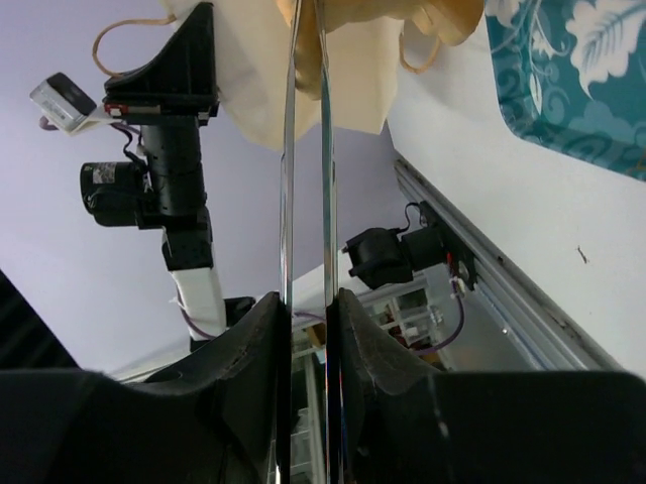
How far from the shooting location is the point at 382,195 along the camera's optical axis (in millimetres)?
898

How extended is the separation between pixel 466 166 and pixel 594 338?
0.214 metres

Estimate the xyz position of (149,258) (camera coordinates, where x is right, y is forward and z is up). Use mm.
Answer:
(-396, 898, -31)

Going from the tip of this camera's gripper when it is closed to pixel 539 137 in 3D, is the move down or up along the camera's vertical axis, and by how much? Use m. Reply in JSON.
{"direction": "up", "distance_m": 0.085}

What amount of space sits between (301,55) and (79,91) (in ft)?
1.025

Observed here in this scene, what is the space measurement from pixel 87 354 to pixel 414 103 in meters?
0.979

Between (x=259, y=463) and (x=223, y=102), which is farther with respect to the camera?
(x=223, y=102)

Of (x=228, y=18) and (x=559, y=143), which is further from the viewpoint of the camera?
(x=228, y=18)

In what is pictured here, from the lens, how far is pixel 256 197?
866 mm

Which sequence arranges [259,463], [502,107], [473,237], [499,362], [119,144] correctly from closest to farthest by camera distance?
[259,463], [502,107], [473,237], [499,362], [119,144]

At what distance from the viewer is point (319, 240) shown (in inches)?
36.58

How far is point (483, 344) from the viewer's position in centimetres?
62.3

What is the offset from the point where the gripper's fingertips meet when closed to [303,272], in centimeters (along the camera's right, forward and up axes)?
(-4.7, 81.5, -4.8)

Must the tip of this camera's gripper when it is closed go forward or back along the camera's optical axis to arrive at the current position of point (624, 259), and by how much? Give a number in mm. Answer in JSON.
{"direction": "forward", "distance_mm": 79}

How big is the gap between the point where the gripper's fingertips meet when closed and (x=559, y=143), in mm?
177

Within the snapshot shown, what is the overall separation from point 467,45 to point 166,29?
1.954 feet

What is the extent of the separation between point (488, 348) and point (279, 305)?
0.566 m

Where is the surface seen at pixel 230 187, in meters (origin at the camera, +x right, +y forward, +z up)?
(-0.201, 0.849, 0.123)

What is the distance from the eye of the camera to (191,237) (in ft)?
1.553

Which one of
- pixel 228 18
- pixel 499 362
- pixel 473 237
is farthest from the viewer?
pixel 499 362

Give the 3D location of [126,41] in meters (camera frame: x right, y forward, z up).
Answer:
(-0.356, 0.707, 0.365)

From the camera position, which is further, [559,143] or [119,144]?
[119,144]

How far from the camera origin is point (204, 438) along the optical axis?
0.055 metres

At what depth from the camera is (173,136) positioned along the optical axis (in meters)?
0.400

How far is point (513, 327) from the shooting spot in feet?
1.494

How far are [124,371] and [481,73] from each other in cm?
108.2

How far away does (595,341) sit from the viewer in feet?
0.959
